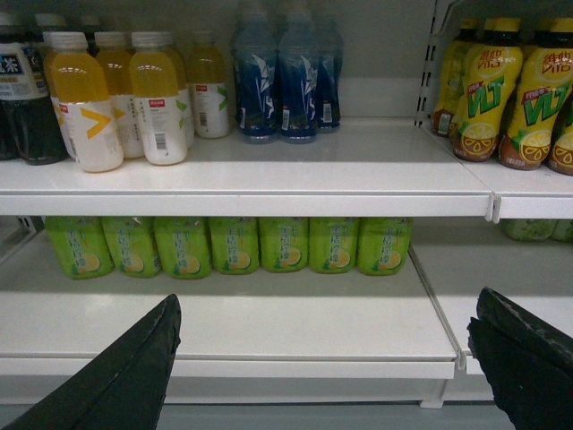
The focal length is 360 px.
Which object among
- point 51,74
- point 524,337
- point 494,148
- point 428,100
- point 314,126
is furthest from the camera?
point 428,100

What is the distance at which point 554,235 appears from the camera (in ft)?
2.814

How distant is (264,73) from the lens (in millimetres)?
613

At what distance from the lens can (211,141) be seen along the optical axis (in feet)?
2.221

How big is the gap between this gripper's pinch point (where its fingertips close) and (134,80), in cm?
52.3

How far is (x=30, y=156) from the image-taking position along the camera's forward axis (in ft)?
1.852

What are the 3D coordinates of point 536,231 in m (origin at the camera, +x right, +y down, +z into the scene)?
(0.580, 0.024, 0.841)

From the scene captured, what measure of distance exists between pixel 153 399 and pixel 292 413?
0.675 m

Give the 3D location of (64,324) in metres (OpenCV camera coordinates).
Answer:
(-0.404, 0.184, 0.632)

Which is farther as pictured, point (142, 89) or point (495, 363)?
point (142, 89)

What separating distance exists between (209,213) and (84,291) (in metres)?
0.392

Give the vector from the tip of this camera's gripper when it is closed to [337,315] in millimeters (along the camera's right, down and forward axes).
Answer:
(73, 150, 552)

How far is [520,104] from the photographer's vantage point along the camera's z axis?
53.0 centimetres

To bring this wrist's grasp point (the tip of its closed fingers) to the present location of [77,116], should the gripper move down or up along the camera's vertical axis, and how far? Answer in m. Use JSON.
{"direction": "up", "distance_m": 0.168}

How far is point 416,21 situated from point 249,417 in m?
0.828

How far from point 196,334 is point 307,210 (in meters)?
0.304

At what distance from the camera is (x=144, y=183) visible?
51.0cm

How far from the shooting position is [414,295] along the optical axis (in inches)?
27.59

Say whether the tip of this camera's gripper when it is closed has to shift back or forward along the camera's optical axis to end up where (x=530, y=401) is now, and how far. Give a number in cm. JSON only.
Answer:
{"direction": "back", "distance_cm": 2.3}

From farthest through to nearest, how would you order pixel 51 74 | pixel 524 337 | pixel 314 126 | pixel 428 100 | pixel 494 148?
pixel 428 100 → pixel 314 126 → pixel 494 148 → pixel 51 74 → pixel 524 337

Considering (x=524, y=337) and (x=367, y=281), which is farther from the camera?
(x=367, y=281)

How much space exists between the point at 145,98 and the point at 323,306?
18.16 inches

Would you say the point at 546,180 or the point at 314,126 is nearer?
the point at 546,180

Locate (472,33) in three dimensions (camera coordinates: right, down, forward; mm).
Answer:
(316, -330, 622)

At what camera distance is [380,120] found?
2.578 feet

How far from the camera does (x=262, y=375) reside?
0.584m

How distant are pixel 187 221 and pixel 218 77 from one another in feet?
0.890
